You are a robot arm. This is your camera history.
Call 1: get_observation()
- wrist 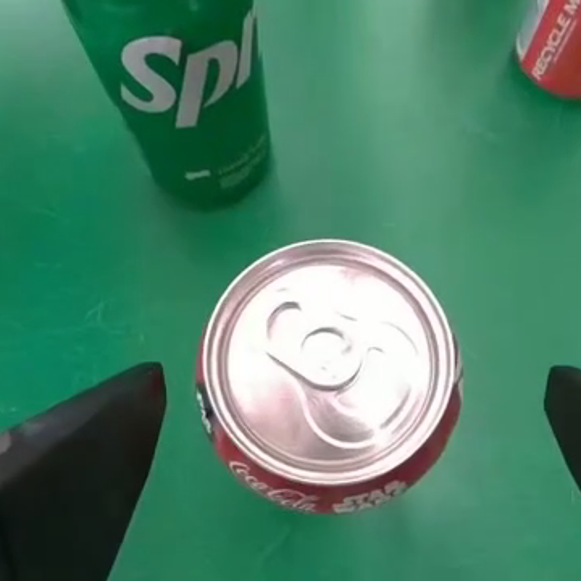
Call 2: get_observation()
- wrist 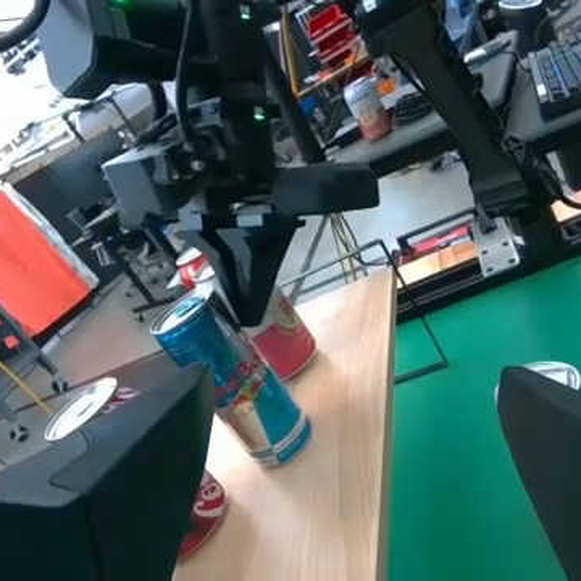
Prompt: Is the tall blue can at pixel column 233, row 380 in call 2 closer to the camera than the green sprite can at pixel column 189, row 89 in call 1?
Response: No

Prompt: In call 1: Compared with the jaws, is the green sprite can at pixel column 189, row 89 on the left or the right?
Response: Left

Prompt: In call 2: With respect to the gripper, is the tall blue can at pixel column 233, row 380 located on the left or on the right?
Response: Left

